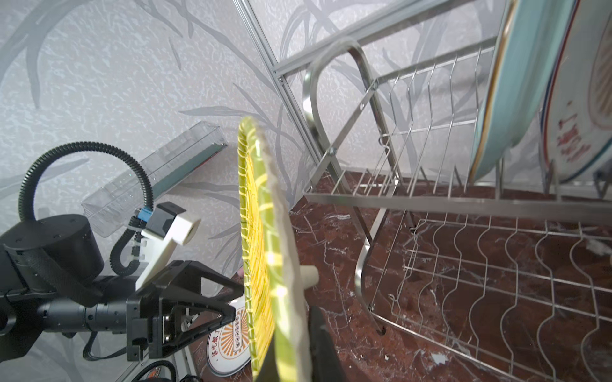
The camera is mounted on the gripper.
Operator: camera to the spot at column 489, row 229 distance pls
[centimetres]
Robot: About 42.8 centimetres.
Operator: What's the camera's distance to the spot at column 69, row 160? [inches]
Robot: About 19.6 inches.
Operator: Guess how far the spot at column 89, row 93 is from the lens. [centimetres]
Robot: About 50.2 centimetres.
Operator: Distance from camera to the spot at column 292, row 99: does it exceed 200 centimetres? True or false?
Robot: False.
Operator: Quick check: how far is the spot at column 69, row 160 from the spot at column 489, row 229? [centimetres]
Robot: About 92.6 centimetres.
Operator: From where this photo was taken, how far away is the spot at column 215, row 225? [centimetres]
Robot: About 73.1 centimetres.
